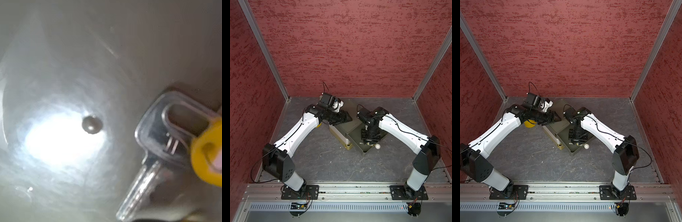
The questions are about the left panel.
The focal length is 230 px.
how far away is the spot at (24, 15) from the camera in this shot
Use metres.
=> 0.059 m.
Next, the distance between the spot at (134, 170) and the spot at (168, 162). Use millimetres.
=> 12 mm.
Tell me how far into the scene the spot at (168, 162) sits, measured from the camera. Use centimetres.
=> 6.9 cm.
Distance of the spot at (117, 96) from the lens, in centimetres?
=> 6.3 cm.
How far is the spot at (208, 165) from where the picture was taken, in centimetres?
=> 6.3 cm.
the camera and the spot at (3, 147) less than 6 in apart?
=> Yep.
